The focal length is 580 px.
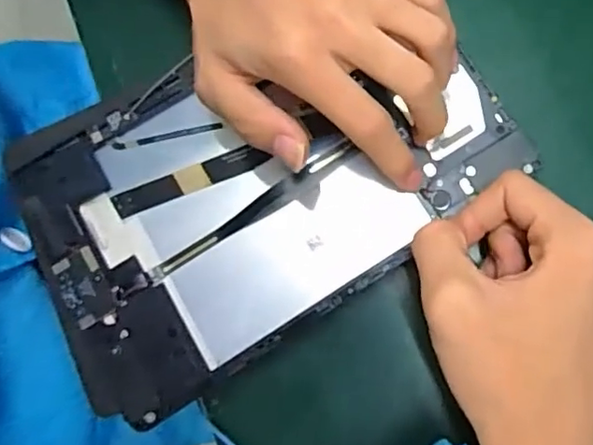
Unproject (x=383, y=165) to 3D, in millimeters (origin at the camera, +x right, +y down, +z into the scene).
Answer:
(43, -28, 275)

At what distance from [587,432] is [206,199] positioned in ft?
0.688

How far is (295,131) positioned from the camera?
262 mm

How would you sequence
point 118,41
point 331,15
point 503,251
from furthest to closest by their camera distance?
point 118,41 → point 503,251 → point 331,15

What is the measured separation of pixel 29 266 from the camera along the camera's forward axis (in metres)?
0.383

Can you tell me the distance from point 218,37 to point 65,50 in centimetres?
35.2

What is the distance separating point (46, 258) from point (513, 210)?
0.235 metres

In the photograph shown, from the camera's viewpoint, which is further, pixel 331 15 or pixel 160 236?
pixel 160 236

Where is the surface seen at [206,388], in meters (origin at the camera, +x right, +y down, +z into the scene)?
(-0.039, 0.077, 0.306)

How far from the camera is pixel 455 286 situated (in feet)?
0.747

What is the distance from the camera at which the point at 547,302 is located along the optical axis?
217 mm

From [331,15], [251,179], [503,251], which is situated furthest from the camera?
[251,179]

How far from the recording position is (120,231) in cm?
32.5

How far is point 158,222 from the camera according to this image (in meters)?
0.322

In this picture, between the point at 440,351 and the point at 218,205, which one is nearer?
the point at 440,351

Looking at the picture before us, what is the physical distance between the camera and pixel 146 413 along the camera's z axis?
308mm

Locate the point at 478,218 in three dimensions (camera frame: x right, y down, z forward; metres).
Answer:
(0.089, -0.002, 0.270)

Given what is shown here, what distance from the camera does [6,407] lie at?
33.5 cm

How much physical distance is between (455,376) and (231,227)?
13.9 centimetres

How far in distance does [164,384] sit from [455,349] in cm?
14.7

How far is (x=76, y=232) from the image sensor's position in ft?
1.076

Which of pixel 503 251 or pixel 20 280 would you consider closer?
pixel 503 251

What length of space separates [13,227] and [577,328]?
1.087ft
